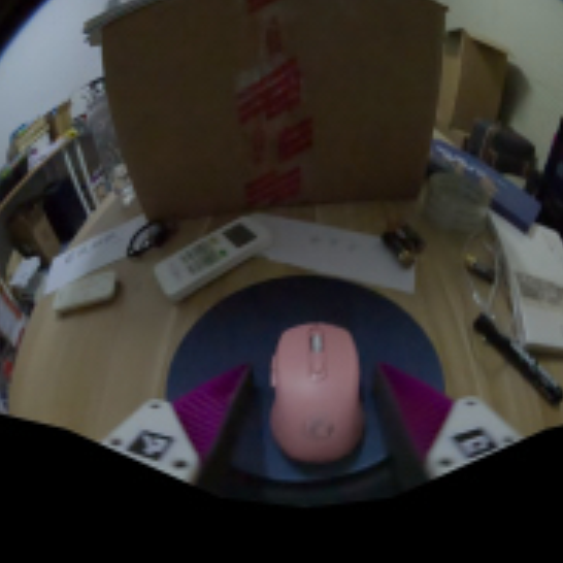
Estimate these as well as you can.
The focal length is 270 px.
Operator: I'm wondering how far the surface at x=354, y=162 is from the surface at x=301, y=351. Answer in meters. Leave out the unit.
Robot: 0.250
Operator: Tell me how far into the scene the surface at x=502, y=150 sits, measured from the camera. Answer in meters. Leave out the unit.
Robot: 1.022
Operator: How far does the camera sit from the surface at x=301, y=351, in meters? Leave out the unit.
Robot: 0.190
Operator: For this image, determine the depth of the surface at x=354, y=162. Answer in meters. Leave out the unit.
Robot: 0.314
